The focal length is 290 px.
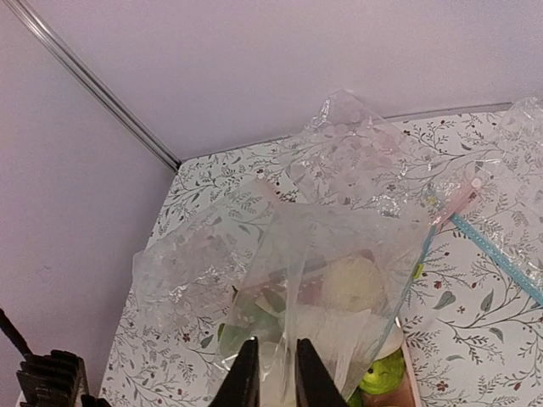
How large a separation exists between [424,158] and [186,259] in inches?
19.91

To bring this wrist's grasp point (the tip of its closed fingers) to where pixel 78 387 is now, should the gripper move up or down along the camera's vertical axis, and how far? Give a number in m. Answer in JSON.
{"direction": "down", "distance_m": 0.024}

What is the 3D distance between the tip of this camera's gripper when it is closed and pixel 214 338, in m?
0.418

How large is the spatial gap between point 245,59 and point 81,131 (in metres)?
0.440

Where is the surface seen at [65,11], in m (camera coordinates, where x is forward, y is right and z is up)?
(0.434, -0.465, 0.428)

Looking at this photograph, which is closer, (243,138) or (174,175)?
(243,138)

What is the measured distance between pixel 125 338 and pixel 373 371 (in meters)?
0.546

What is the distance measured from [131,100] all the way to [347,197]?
584 mm

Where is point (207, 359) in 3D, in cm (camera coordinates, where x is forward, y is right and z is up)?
(43.6, -11.1, -26.9)

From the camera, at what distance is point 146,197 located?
771 mm

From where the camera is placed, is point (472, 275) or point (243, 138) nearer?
point (472, 275)

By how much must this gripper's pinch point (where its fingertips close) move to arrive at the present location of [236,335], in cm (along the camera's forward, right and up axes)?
(21.4, -4.3, -10.1)

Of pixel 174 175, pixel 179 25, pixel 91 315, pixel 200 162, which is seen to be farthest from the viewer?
pixel 174 175

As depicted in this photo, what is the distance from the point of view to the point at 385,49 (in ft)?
1.414

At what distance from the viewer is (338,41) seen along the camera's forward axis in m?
0.444

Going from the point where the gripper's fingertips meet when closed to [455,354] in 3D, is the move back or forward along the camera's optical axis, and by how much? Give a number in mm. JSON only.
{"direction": "forward", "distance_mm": 186}

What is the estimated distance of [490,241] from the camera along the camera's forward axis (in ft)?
1.074

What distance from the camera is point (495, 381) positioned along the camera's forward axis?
0.758 feet

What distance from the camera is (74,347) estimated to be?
512 millimetres

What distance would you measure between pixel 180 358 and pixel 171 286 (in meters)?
0.155

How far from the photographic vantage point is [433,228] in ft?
1.238

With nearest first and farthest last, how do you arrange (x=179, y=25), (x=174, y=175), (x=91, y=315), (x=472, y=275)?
(x=472, y=275) → (x=179, y=25) → (x=91, y=315) → (x=174, y=175)

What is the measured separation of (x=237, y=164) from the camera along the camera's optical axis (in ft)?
2.244

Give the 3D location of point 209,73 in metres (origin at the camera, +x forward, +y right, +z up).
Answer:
(0.558, -0.132, 0.270)

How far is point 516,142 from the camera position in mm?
372

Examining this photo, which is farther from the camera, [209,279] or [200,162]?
[200,162]

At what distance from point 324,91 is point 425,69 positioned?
0.671 ft
